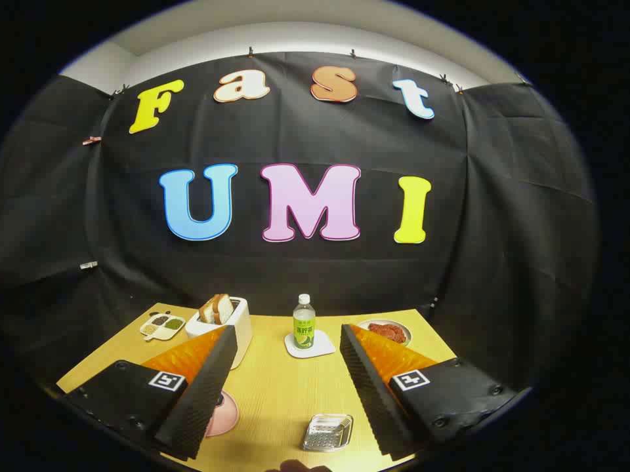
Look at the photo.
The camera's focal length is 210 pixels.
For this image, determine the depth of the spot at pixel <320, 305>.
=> 33.0 in
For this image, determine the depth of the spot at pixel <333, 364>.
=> 19.4 in
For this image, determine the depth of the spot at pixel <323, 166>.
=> 29.7 in
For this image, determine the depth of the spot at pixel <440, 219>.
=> 32.3 in
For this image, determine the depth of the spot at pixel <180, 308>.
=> 30.2 in
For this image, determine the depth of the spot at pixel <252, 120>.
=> 27.8 in
